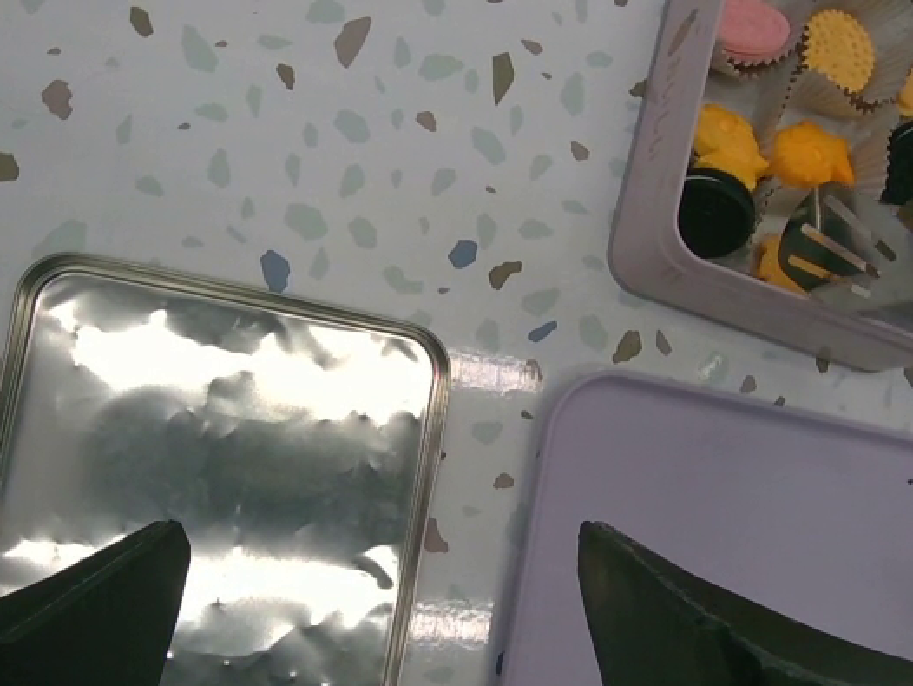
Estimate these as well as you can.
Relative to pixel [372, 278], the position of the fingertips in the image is lower.
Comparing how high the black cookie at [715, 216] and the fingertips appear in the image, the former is higher.
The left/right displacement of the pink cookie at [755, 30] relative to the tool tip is 175 millimeters to the right.
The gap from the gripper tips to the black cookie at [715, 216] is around 245 millimeters.
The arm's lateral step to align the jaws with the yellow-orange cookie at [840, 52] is 230 millimeters to the right.
